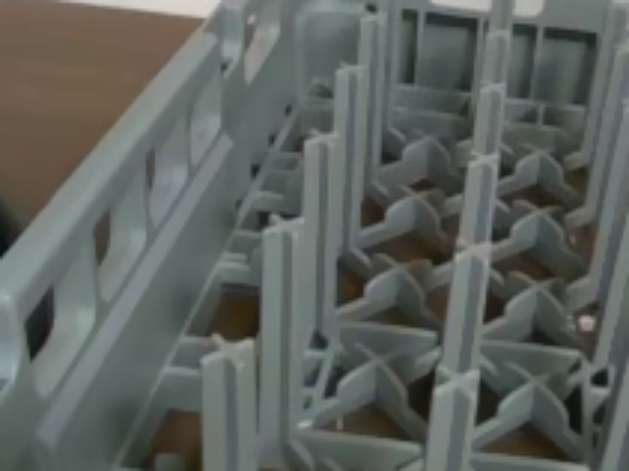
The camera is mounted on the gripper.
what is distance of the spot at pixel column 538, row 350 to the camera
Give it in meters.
Approximately 0.341 meters.

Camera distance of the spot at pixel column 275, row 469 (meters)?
Approximately 0.307 meters.

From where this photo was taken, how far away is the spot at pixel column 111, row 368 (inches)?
Approximately 11.3 inches.

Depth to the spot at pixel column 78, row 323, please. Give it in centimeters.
Approximately 27.4 centimeters.

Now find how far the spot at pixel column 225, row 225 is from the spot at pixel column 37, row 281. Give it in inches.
Approximately 5.5 inches.

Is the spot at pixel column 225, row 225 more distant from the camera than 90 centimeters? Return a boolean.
False

